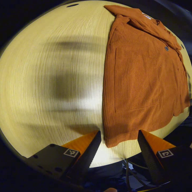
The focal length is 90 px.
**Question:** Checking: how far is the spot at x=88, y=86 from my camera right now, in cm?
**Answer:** 12.8 cm or so.

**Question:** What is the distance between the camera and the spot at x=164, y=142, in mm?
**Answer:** The camera is 62 mm from the spot at x=164, y=142.

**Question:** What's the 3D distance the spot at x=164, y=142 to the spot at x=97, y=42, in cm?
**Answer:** Just about 20.1 cm.

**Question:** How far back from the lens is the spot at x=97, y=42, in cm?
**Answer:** It's about 12.4 cm away.

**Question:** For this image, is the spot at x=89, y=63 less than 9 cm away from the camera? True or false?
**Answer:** False.

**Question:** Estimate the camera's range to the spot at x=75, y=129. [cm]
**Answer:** Roughly 12.6 cm from the viewpoint.

